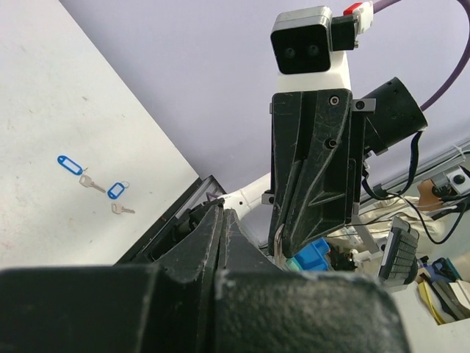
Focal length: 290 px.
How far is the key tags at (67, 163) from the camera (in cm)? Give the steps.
True size ≈ 4.9 cm
Edge pixels: (58, 157), (81, 173)
Size in pixels = √((81 - 58)² + (173 - 157)²) = 28 px
Distance = focal length × true size / size in pixels = 290 × 4.9 / 28 = 50.8 cm
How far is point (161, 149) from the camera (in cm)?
79.1
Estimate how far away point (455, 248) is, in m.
2.704
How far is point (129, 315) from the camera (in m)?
0.031
